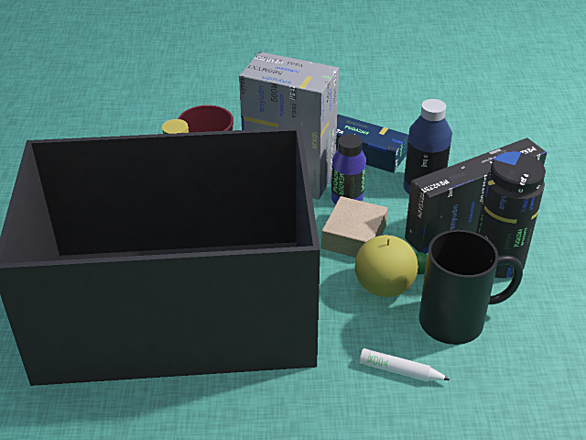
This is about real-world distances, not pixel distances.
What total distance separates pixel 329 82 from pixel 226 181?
0.178 m

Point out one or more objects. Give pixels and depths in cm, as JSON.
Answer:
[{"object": "mug", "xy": [459, 295], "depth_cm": 86.4}]

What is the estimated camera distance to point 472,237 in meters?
0.899

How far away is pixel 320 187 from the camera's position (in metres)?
1.093

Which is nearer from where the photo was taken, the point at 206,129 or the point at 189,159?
the point at 189,159

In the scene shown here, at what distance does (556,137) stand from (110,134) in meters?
0.643

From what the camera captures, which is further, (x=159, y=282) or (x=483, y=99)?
(x=483, y=99)

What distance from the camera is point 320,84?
100.5cm

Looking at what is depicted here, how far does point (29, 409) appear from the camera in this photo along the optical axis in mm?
850

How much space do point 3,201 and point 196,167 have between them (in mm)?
314

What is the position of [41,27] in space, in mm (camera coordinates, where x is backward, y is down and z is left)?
(-1456, -333, 437)

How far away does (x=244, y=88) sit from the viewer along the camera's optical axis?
103.1 centimetres

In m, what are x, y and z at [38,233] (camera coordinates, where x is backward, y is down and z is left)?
(-0.920, 0.015, 0.279)

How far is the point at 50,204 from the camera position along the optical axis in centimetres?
96.5

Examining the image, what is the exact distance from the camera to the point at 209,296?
2.648ft

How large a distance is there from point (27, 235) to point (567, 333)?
1.940 ft

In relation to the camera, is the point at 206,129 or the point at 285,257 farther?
the point at 206,129

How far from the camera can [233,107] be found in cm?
126.6
